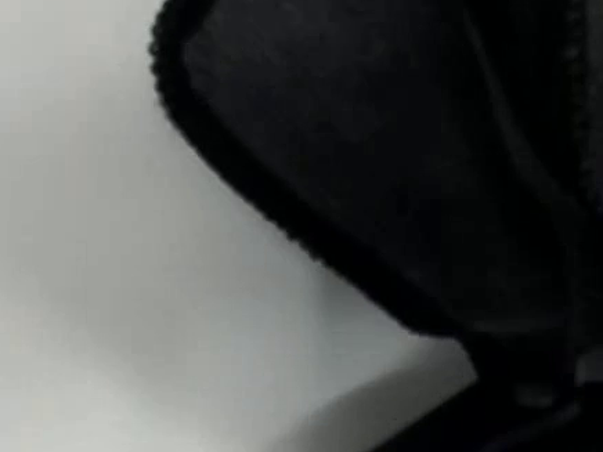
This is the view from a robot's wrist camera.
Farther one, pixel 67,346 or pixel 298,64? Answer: pixel 67,346
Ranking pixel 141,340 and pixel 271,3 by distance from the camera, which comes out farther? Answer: pixel 141,340
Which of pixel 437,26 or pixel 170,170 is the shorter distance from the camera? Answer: pixel 437,26
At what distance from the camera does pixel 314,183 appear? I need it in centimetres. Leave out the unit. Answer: 16.5
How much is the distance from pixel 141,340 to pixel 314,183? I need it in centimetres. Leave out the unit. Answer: 5.1
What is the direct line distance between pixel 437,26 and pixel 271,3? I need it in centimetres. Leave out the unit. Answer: 2.6
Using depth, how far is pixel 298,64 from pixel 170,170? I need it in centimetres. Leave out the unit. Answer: 3.8
